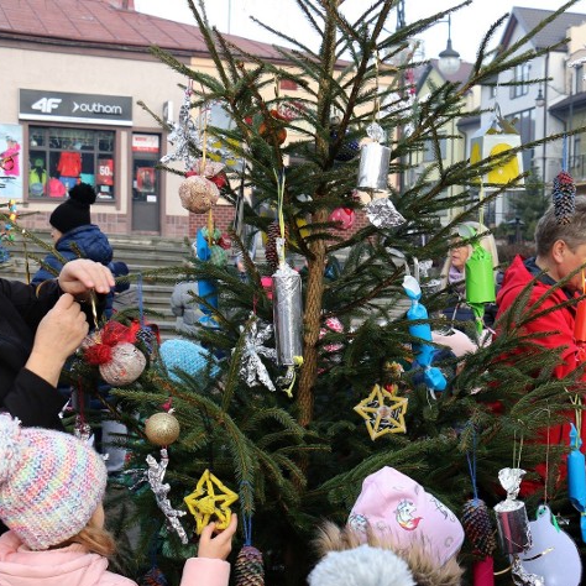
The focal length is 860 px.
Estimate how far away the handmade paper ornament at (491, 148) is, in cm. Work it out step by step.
Edge pixels: (496, 104), (502, 187)
True size: about 28.8 cm
Apparent size = sqrt((502 - 496)^2 + (187 - 104)^2) = 83 px
Depth = focal length * true size / apparent size = 860 * 28.8 / 83 = 298.4 cm
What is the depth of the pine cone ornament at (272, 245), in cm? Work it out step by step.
Edge pixels: (273, 221), (271, 270)
True size: about 14.9 cm
Apparent size = sqrt((273 - 271)^2 + (270 - 221)^2) = 49 px
Depth = focal length * true size / apparent size = 860 * 14.9 / 49 = 261.5 cm
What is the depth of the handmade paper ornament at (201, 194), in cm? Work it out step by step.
Edge pixels: (178, 194), (219, 194)
True size: about 12.8 cm
Apparent size = 219 - 178 = 41 px
Depth = focal length * true size / apparent size = 860 * 12.8 / 41 = 268.5 cm
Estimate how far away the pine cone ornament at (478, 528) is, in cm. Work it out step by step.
Edge pixels: (471, 498), (485, 557)
True size: about 16.6 cm
Apparent size = sqrt((485 - 471)^2 + (557 - 498)^2) = 61 px
Depth = focal length * true size / apparent size = 860 * 16.6 / 61 = 234.0 cm
